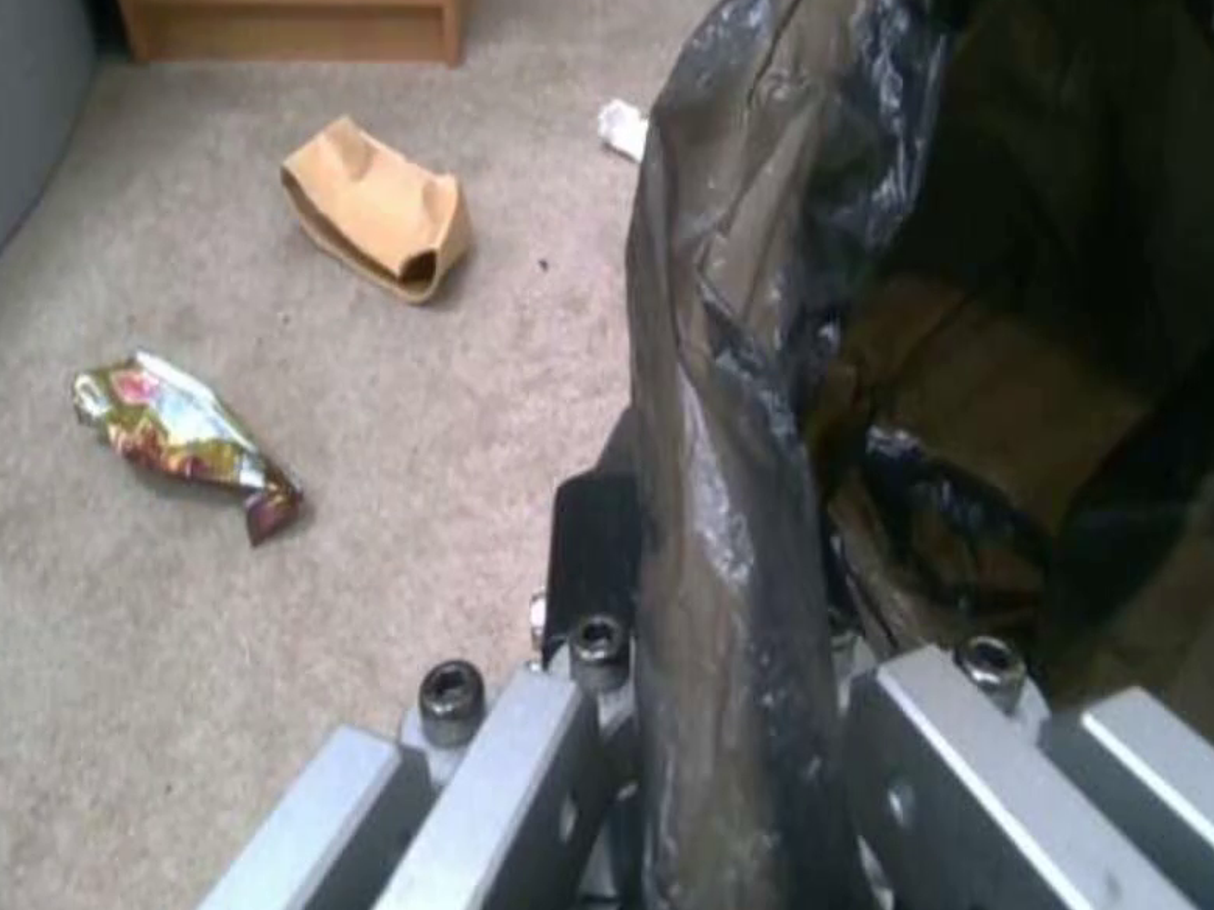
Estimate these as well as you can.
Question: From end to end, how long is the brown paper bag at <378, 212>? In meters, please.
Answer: Approx. 0.180 m.

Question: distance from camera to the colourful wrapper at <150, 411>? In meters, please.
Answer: Approx. 0.549 m.

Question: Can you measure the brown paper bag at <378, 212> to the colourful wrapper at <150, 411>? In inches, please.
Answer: Approx. 9.1 in.

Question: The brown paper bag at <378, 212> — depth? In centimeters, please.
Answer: Approx. 68.6 cm.

